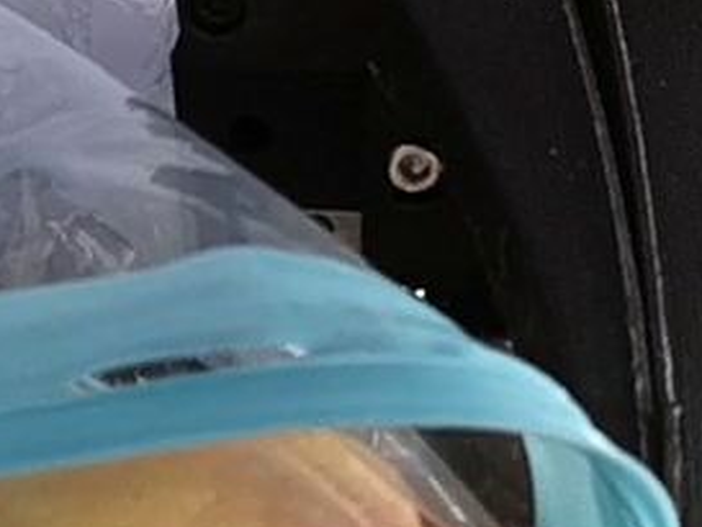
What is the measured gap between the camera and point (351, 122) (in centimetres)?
11.9

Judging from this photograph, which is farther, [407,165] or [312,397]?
[407,165]

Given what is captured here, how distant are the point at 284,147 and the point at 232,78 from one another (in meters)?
0.012

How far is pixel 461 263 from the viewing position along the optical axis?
116mm

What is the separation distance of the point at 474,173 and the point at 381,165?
0.100 ft

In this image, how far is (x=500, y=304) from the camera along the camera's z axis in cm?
8.1

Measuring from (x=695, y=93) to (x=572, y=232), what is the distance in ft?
0.079

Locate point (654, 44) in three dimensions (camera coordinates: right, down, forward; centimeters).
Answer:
(3.3, -2.3, 9.1)

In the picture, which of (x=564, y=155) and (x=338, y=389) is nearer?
(x=338, y=389)

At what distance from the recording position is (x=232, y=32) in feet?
0.360

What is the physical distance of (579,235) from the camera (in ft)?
0.256

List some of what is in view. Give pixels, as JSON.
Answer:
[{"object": "zip-top bag", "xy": [34, 201]}, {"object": "blue zipper strip", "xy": [201, 376]}]

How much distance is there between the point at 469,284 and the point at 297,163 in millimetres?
29

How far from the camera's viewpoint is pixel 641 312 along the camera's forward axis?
0.244ft

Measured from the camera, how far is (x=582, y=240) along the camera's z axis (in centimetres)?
7.8

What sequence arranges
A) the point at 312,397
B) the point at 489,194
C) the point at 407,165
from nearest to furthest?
the point at 312,397, the point at 489,194, the point at 407,165

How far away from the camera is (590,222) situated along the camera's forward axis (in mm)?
79

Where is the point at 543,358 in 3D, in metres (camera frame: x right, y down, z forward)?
(0.017, 0.008, 0.074)
